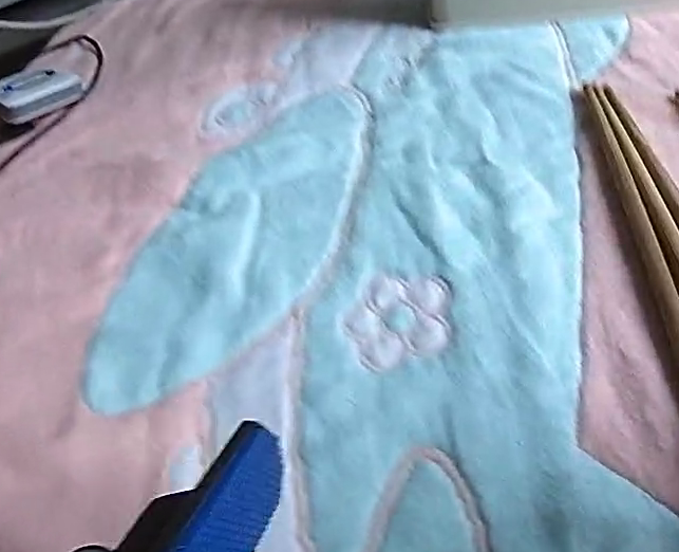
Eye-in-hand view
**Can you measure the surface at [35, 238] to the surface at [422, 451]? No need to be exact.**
229 millimeters.

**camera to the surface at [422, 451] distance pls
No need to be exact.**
178 millimeters.

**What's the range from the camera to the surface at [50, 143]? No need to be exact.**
381 millimeters.

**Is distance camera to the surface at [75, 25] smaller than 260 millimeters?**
No.

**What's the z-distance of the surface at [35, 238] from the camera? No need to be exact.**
305 millimeters.

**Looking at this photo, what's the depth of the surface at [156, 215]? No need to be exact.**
290 millimeters.

